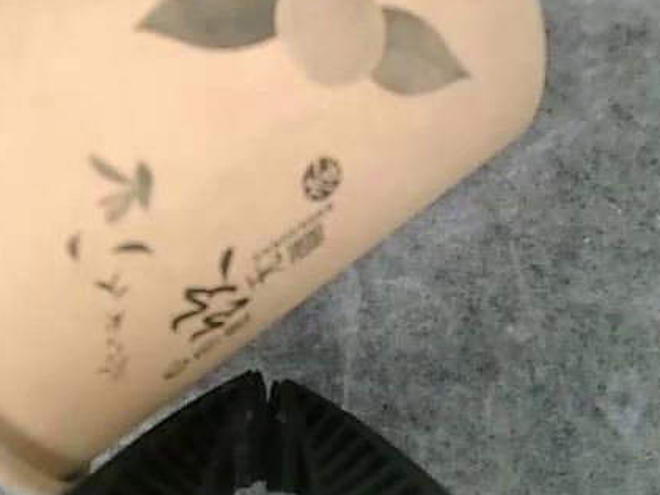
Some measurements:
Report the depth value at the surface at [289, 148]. 8.9 cm
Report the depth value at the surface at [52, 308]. 7.7 cm
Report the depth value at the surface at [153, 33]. 8.0 cm
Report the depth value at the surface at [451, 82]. 10.0 cm
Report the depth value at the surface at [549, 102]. 14.8 cm
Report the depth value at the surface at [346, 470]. 10.2 cm
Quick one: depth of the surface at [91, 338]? 8.1 cm
